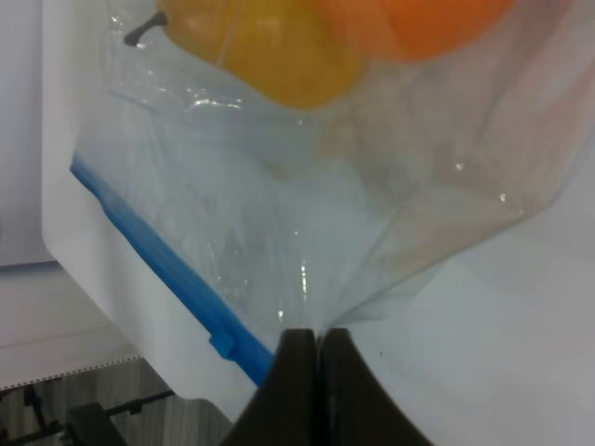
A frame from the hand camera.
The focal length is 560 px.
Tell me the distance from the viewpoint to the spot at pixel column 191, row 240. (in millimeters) 398 mm
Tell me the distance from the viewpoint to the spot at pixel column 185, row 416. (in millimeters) 1618 mm
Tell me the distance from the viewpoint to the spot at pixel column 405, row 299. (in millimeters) 259 mm
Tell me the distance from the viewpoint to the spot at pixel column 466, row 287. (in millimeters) 235 mm
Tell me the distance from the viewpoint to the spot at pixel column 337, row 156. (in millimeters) 289 mm
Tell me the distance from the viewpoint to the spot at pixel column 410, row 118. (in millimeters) 251 mm
